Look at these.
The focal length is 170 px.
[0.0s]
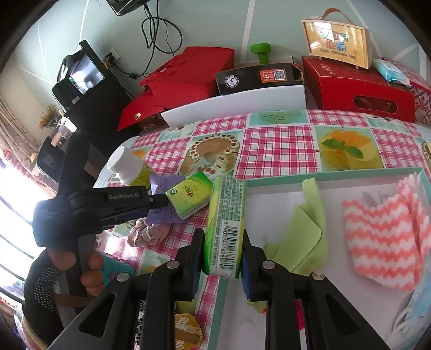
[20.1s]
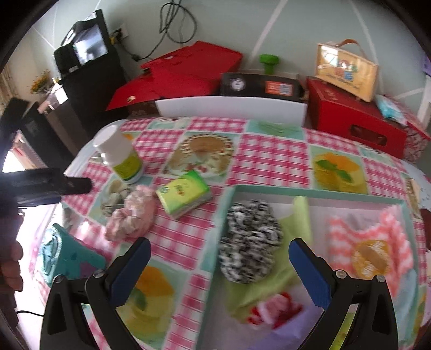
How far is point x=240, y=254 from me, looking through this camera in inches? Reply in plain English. Roughly 5.2 in from the viewpoint.
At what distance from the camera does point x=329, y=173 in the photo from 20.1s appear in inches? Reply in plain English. Roughly 8.7 in.
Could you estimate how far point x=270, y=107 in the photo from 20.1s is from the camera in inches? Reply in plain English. Maybe 12.9 in.
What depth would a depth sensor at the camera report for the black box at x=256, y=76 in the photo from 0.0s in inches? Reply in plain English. Around 11.7 in.
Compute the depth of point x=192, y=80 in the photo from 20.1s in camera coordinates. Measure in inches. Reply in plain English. Maybe 13.4 in.
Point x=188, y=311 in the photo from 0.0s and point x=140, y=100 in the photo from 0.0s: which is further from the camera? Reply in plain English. That's point x=140, y=100 in the photo from 0.0s.
